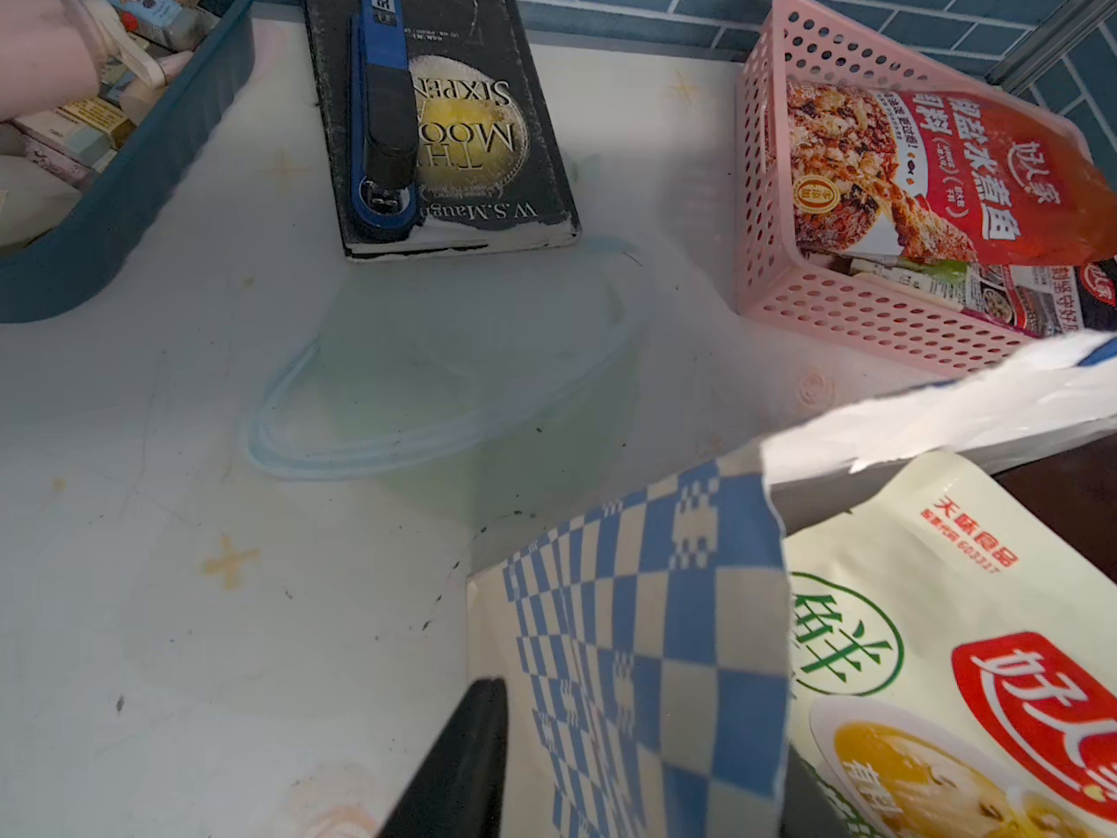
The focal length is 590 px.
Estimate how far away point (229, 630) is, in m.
0.27
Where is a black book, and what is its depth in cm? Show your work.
Location: (489, 163)
Opposite edges: (322, 117), (538, 82)
Span in the image = sqrt((538 - 322)^2 + (117 - 82)^2) = 219 px
True span ≈ 14.6 cm
Depth = focal length * true span / span in the image = 590 * 14.6 / 219 = 39.3 cm
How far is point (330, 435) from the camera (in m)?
0.32
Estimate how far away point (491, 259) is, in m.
0.38
